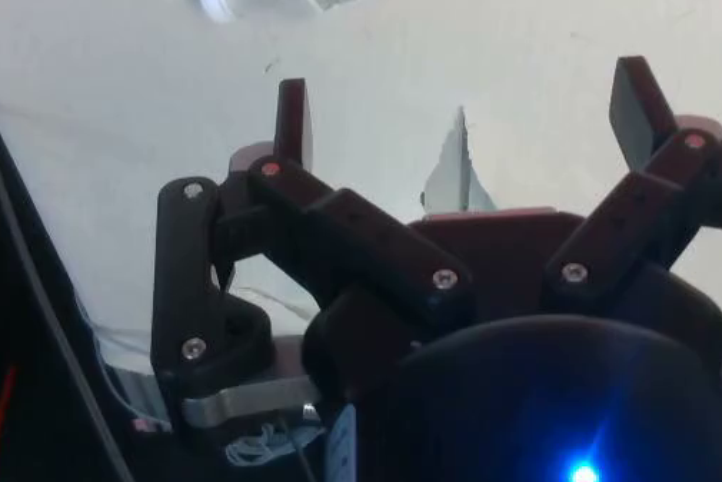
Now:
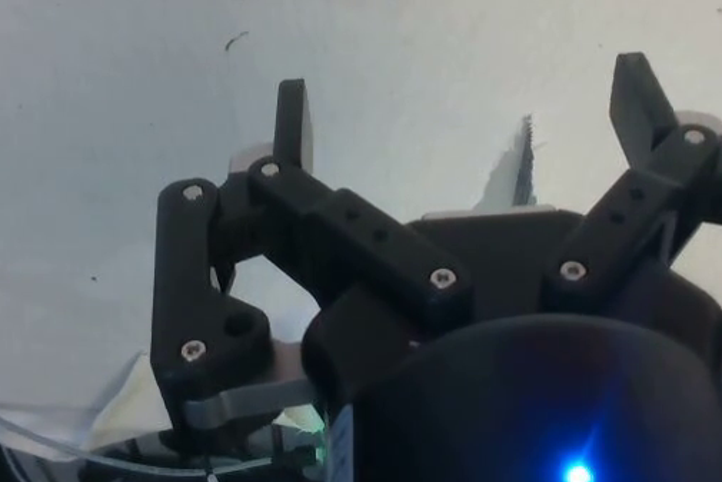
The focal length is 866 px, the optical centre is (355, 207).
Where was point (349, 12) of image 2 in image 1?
[341, 45]
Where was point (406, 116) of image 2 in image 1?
[382, 109]
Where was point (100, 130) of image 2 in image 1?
[187, 125]
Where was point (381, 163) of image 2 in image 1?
[368, 141]
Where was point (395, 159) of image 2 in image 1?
[377, 138]
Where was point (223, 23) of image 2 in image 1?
[264, 54]
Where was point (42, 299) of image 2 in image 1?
[144, 246]
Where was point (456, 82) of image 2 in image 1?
[412, 86]
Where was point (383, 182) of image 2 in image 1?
[371, 154]
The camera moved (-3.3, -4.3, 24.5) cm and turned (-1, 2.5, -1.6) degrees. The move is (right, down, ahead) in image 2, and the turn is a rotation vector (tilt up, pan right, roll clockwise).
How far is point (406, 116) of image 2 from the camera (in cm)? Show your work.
In image 1: (382, 109)
Lens distortion: small
Without the rotation = (382, 109) rotated by (1, -2.5, 1.6) degrees = (347, 94)
Parallax in x = 347 - 406 = -59 px
Pixels from centre = 347 - 355 = -8 px
Depth = (focal length × move right - pixels from centre × move ahead) / parallax = (866 × (-3.3) - (-8) × 24.5) / (-59) = (-2857.8 - (-196)) / (-59) = -2661.8 / (-59) = 45.1 cm
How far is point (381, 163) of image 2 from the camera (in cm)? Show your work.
In image 1: (368, 141)
Lens distortion: small
Without the rotation = (368, 141) rotated by (1, -2.5, 1.6) degrees = (332, 126)
Parallax in x = 332 - 381 = -49 px
Pixels from centre = 332 - 355 = -23 px
Depth = (focal length × move right - pixels from centre × move ahead) / parallax = (866 × (-3.3) - (-23) × 24.5) / (-49) = (-2857.8 - (-563.5)) / (-49) = -2294.3 / (-49) = 46.8 cm
